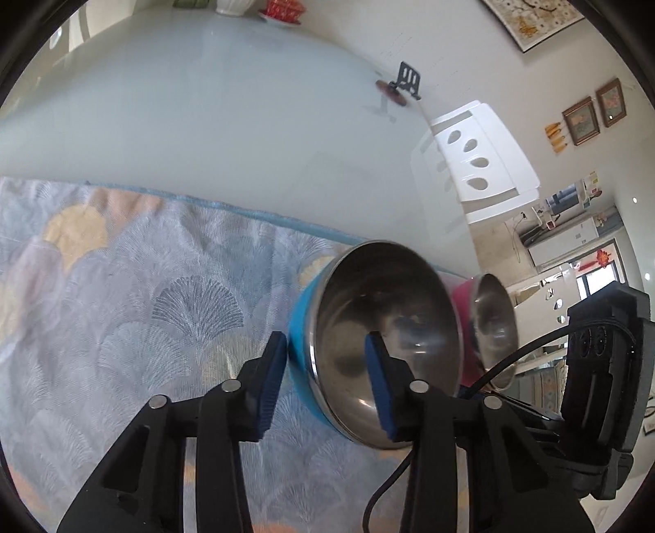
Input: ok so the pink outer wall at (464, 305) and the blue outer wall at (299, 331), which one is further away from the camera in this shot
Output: the pink outer wall
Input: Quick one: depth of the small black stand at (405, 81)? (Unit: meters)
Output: roughly 0.431 m
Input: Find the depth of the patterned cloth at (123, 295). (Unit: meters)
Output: roughly 0.110 m
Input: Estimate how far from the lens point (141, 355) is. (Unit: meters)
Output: roughly 0.107 m
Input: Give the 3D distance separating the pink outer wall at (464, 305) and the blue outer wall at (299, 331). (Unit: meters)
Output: roughly 0.157 m
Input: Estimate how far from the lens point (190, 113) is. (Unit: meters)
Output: roughly 0.181 m
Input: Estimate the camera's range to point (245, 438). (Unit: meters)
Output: roughly 0.065 m
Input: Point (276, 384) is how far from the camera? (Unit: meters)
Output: roughly 0.093 m
